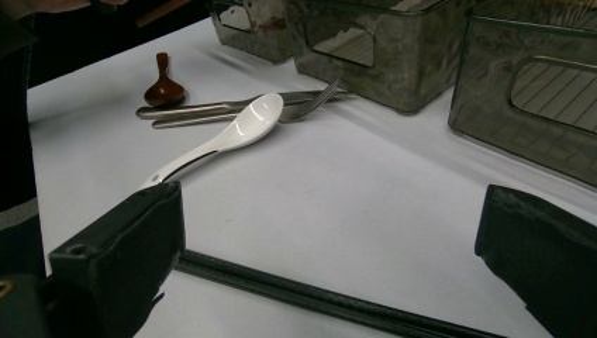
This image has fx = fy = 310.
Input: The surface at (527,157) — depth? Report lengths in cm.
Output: About 18.0 cm.
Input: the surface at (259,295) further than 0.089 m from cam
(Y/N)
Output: Y.
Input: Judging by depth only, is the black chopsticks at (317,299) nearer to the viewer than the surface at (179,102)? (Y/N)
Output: Y.
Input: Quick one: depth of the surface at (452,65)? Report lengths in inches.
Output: About 9.3 in.
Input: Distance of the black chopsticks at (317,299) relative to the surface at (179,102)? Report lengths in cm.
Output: About 27.1 cm.
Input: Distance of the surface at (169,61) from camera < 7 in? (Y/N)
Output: N.
